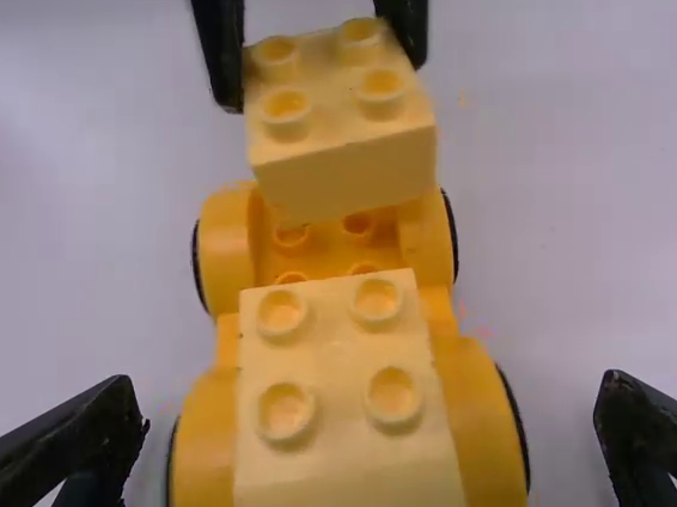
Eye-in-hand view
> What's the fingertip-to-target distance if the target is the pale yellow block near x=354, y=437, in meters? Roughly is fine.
0.03 m in a straight line.
